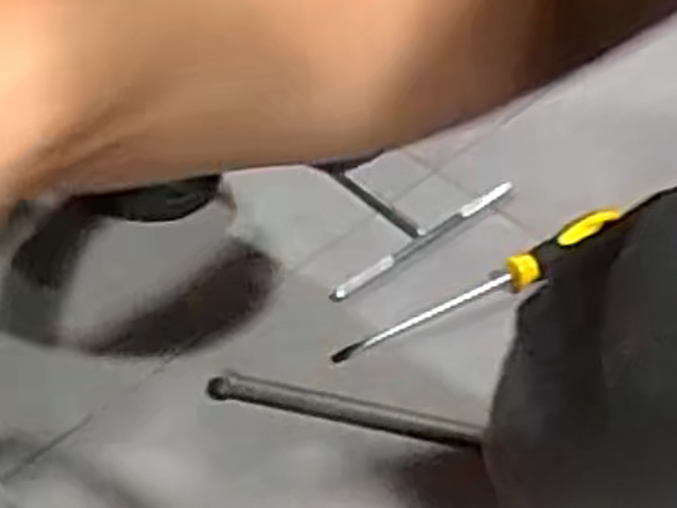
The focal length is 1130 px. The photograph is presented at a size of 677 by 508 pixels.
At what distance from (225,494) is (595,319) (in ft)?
1.505

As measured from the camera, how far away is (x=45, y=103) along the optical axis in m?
0.196

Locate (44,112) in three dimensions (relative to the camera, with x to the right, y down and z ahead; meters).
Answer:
(-0.050, -0.024, 0.195)

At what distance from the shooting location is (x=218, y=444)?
73.4 cm

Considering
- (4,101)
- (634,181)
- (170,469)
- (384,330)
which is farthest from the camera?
(634,181)

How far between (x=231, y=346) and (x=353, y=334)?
0.283ft

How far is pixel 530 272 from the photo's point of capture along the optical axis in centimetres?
82.4

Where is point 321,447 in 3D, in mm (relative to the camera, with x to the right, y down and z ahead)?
(-11, 126, 735)

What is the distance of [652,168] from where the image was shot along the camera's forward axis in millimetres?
954

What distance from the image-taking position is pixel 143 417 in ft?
2.442

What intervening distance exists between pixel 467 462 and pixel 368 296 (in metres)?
0.158

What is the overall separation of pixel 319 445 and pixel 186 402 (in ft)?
0.313

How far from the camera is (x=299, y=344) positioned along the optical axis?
0.789 metres

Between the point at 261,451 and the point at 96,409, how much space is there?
11.3 centimetres

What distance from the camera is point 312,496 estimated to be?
2.326ft

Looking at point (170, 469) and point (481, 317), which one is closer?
point (170, 469)

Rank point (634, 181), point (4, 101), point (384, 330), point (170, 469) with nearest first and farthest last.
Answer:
point (4, 101) < point (170, 469) < point (384, 330) < point (634, 181)

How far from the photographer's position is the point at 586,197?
95.0cm

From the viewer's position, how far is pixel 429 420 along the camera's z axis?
0.749 meters

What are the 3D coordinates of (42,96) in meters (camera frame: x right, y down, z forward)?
(-0.051, -0.027, 0.196)

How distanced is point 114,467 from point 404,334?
22.0cm

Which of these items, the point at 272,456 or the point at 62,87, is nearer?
the point at 62,87

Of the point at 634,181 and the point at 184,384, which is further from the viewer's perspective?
the point at 634,181
